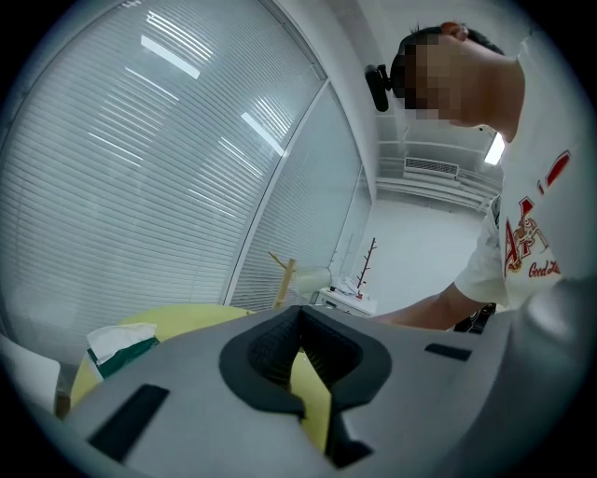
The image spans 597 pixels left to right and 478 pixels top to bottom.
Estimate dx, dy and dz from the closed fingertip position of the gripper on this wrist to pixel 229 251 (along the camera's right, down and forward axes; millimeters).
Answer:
(-325, 6, 488)

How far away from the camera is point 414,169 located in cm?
167.0

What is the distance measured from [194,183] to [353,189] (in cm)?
150.5

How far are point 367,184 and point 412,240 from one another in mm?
1267

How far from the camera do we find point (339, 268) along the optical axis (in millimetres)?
1744

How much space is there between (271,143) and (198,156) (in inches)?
13.95

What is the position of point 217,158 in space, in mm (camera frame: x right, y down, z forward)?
(-305, -302, 444)

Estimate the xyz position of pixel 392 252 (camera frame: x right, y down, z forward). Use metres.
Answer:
(1.590, 0.239, 2.142)

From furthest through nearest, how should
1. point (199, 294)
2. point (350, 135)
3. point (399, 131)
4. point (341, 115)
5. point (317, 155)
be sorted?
point (399, 131) → point (350, 135) → point (341, 115) → point (317, 155) → point (199, 294)

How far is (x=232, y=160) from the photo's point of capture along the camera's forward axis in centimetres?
49.1

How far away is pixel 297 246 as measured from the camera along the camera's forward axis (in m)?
0.956

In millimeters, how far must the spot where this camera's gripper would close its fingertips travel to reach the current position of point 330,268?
1467

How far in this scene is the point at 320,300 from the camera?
1343mm

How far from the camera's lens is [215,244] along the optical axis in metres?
0.540

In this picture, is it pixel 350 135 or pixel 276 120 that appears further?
pixel 350 135

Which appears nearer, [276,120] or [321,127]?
[276,120]

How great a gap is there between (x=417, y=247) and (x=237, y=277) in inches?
104.98

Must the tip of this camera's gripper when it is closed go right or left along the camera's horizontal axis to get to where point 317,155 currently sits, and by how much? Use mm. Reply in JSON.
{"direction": "right", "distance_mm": 120}

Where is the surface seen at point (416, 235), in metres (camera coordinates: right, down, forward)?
(2.024, -0.049, 2.015)

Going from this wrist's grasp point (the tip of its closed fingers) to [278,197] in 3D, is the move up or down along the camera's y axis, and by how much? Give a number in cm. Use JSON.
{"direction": "up", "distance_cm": 27.2}

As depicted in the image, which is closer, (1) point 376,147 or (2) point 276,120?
(2) point 276,120

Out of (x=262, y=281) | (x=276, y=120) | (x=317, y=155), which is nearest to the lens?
(x=276, y=120)

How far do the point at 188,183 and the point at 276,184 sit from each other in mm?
409

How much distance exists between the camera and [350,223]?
1.657 m

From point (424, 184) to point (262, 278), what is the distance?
2.639 m

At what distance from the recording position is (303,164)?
807 millimetres

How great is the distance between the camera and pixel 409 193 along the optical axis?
7.180 ft
